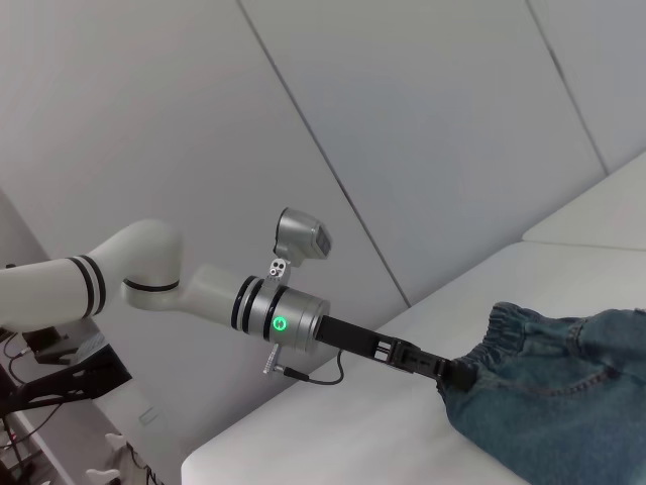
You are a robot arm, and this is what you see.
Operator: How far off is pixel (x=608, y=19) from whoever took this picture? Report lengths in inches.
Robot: 36.3 inches.
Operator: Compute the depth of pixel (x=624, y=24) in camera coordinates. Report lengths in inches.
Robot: 36.6 inches.
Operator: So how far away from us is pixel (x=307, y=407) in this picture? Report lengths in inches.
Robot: 30.2 inches.
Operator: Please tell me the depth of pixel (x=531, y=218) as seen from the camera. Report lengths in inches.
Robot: 36.6 inches.
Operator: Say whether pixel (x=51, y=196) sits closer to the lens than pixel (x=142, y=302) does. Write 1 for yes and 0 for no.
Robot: 0
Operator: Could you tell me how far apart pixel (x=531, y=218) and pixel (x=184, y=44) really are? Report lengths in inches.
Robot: 21.8 inches.
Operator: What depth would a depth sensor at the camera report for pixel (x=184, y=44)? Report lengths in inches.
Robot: 30.9 inches.
